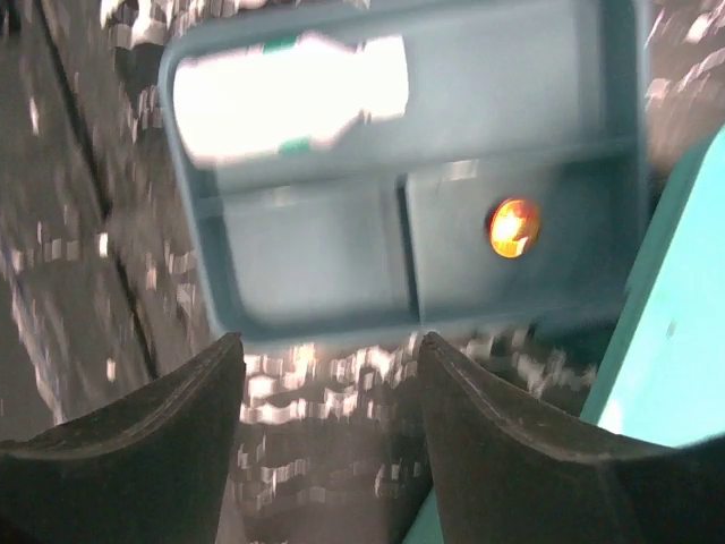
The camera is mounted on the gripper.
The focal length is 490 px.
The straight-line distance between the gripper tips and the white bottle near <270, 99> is 11.8 cm.
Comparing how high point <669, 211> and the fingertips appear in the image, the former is higher.
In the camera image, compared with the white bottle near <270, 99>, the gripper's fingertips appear lower.
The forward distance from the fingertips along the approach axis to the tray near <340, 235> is 10.5 cm.
